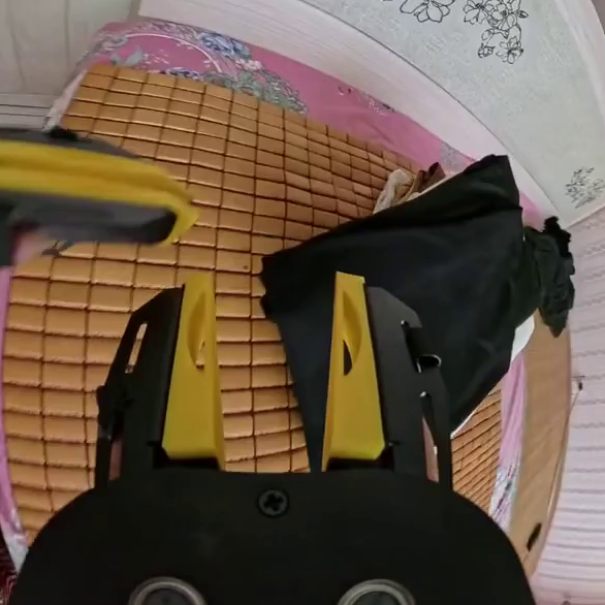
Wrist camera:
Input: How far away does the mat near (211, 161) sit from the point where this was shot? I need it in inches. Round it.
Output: 12
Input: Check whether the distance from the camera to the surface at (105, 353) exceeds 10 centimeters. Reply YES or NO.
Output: YES.
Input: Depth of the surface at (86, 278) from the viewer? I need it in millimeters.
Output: 228
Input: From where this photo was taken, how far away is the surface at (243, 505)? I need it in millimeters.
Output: 46
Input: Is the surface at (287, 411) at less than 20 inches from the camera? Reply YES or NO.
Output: YES.
